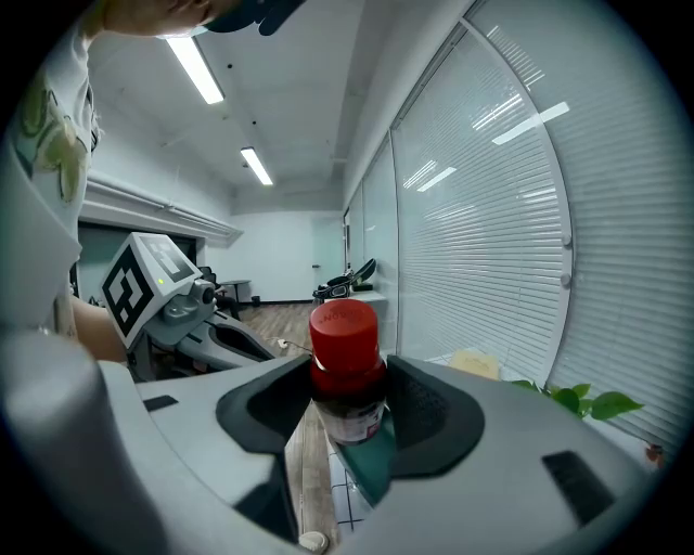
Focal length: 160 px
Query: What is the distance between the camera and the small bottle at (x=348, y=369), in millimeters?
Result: 71 millimeters
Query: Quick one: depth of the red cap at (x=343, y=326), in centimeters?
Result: 7.1 centimeters
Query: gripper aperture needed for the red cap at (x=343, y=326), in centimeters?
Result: 3.1 centimeters
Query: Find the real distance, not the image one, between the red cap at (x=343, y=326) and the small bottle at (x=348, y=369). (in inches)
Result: 0.8 inches
